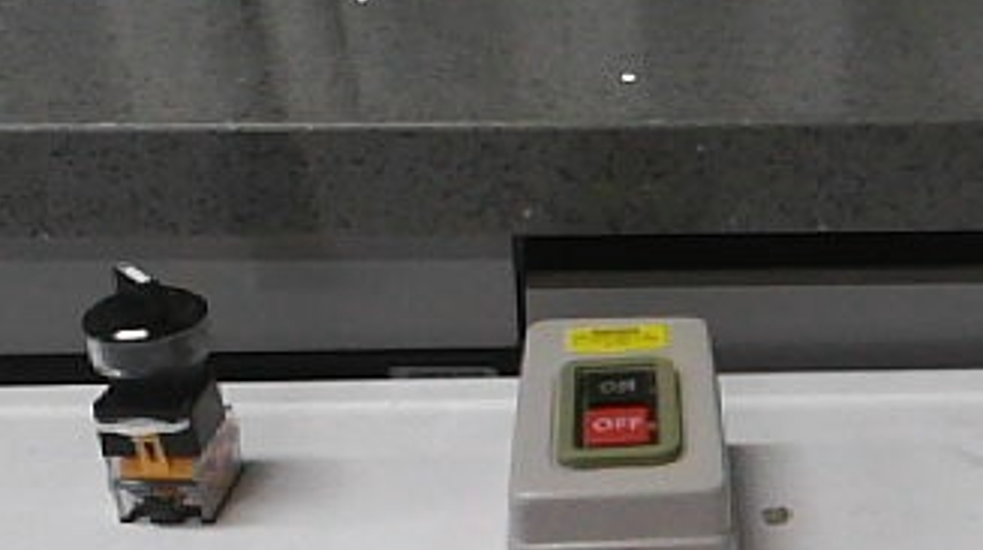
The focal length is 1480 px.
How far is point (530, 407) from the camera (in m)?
0.407
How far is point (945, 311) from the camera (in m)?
0.523
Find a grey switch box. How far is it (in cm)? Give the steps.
Location: (623, 542)
Edges: (512, 480), (728, 480)
Apparent size = 728 - 512 = 216 px
Actual size ≈ 5.5 cm
Distance = focal length · actual size / apparent size = 1480 · 5.5 / 216 = 37.7 cm
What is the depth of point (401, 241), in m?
0.507
